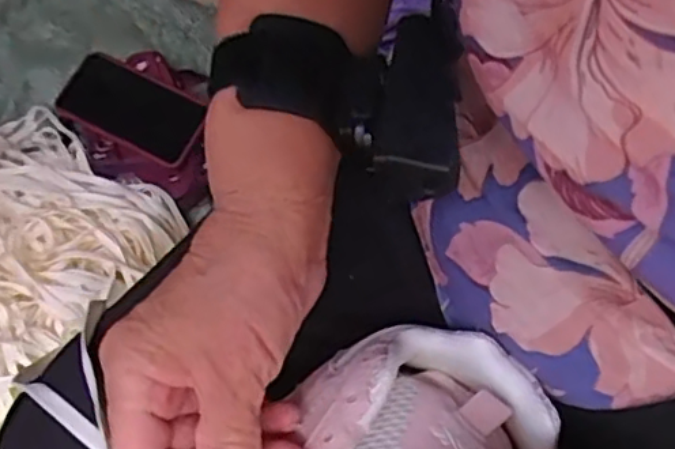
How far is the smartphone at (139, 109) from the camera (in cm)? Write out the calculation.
Edges: (66, 83), (201, 128)
Actual size across the view ~ 15.4 cm
Apparent size = sqrt((201 - 66)**2 + (128 - 83)**2) = 142 px
Focal length ~ 760 px
Depth = focal length * actual size / apparent size = 760 * 15.4 / 142 = 82.4 cm
